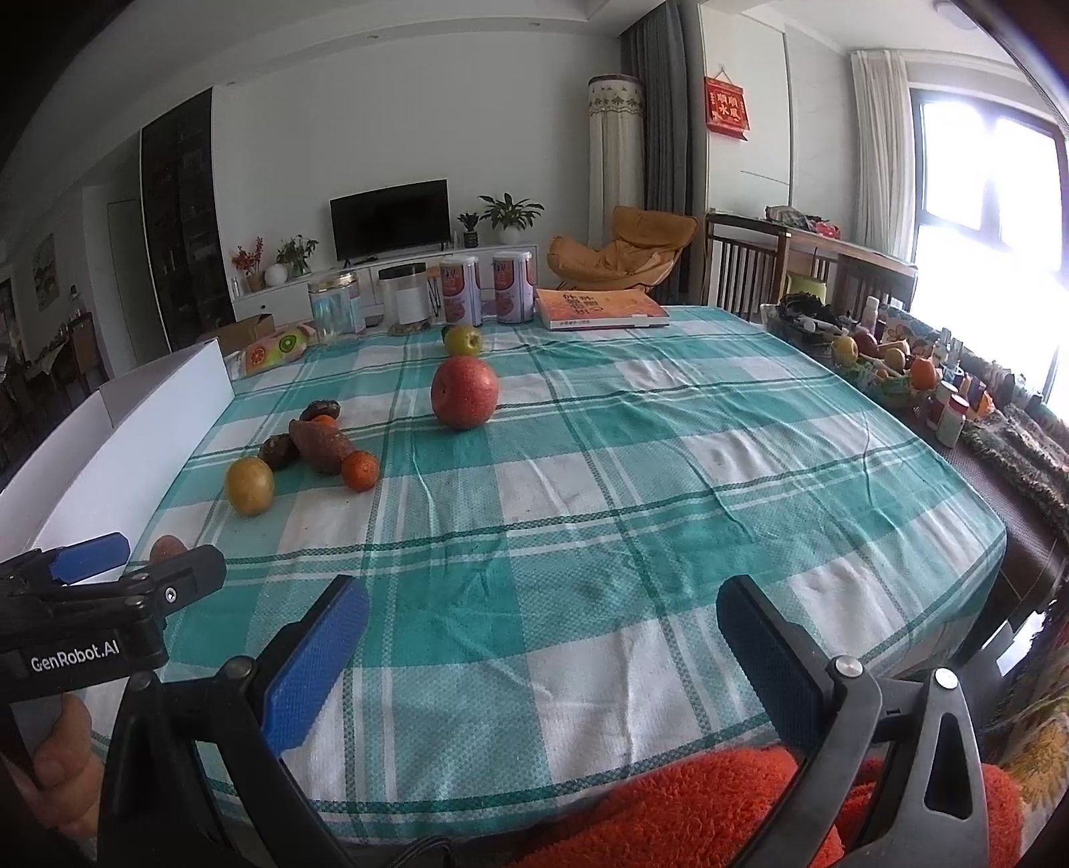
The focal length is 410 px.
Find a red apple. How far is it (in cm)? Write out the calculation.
Pixel: (466, 384)
Opposite edges: (464, 356), (464, 429)
Apparent span = 429 - 356 = 73 px
Actual span ≈ 6.6 cm
Depth = focal length · actual span / apparent span = 410 · 6.6 / 73 = 37.1 cm
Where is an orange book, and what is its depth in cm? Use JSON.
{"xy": [562, 308], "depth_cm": 64.3}
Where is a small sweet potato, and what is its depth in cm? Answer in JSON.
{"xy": [325, 447], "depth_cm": 31.9}
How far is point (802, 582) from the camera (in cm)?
22.3
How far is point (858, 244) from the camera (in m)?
2.161
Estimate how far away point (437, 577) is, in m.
0.243
